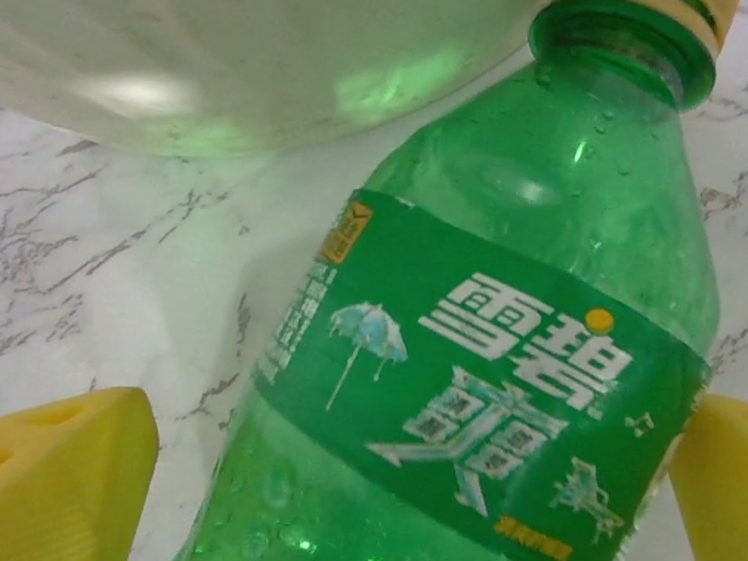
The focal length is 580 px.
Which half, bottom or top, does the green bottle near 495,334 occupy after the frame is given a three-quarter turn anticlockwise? bottom
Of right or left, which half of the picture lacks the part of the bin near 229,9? right
